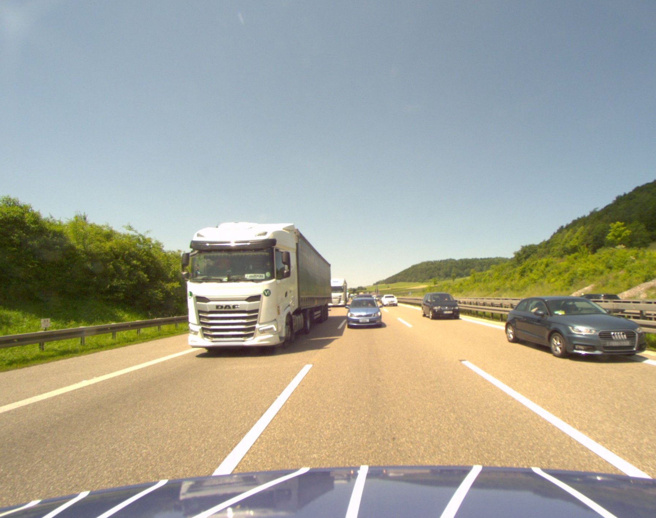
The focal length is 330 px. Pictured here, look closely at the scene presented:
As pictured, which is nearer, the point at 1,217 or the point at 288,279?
the point at 288,279

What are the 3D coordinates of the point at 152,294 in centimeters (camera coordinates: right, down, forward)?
(-961, 211, 1982)

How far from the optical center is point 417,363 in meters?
7.59

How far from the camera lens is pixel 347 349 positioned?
10184 millimetres

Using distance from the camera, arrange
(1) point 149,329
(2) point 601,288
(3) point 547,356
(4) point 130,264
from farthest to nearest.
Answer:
(2) point 601,288
(4) point 130,264
(1) point 149,329
(3) point 547,356

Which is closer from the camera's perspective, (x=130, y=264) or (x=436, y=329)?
(x=436, y=329)

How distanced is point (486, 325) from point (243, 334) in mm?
11794

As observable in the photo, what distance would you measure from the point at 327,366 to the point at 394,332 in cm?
702

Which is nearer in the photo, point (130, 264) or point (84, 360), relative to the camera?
point (84, 360)

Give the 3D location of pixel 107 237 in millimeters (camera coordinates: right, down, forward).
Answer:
(-11744, -1005, 19946)

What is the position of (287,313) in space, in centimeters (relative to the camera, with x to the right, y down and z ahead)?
(-117, 165, 1013)

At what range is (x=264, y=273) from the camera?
30.0ft

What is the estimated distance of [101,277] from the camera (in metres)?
18.4

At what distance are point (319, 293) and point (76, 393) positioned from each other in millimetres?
11800

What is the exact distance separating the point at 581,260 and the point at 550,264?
7.95 meters

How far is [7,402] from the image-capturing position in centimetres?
611

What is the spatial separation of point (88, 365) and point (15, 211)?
30.3 feet

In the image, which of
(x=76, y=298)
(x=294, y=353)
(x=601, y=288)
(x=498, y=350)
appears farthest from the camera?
(x=601, y=288)

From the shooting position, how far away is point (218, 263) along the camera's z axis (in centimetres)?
1060

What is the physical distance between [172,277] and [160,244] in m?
2.26

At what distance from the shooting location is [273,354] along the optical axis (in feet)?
32.8

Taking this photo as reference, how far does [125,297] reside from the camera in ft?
63.1

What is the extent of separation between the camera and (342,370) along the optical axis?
7340mm
